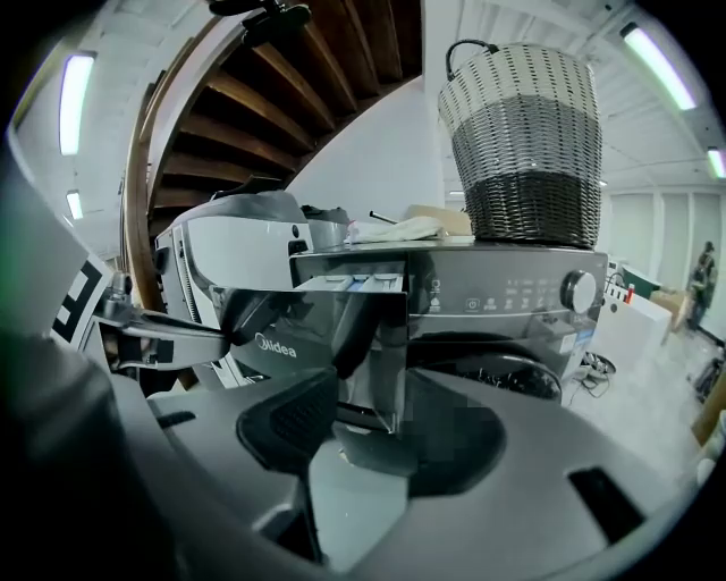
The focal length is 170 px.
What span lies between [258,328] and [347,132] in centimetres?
195.0

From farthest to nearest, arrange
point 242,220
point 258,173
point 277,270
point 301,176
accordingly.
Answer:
point 301,176 > point 258,173 > point 277,270 > point 242,220

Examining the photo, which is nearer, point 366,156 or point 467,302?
point 467,302

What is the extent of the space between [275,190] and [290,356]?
0.702 m

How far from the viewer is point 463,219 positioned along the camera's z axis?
1.367 m

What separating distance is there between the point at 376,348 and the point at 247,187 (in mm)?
730

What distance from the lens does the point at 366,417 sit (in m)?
0.112

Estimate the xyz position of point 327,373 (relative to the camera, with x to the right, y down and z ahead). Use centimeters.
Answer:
(-2.3, 5.0, 9.0)

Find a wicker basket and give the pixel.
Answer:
[521, 136]

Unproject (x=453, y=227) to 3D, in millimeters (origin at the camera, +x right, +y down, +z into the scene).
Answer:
(761, -520, 1361)

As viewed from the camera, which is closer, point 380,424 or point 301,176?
point 380,424

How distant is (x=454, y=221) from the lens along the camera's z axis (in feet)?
4.510

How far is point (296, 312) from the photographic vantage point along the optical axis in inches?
4.35

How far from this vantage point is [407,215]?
1.532 metres

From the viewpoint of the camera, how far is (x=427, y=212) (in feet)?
4.740

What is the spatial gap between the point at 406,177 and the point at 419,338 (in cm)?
169.4

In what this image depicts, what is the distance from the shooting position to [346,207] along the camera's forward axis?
159.3 cm

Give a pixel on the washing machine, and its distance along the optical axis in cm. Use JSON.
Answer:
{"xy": [499, 296], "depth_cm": 19.6}

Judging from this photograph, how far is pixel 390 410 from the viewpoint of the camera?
0.345ft
